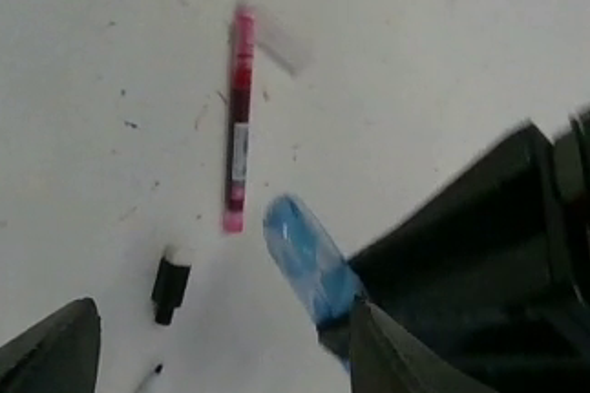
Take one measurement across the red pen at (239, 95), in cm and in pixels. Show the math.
True span ≈ 11.8 cm
Opposite edges: (232, 233), (245, 5)
Span in the image = sqrt((245 - 232)^2 + (233 - 5)^2) = 228 px
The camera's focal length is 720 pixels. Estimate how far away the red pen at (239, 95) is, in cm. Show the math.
Depth = focal length * true span / span in the image = 720 * 11.8 / 228 = 37.3 cm
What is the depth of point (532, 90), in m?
0.509
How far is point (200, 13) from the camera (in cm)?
34.7
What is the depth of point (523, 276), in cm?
17.3
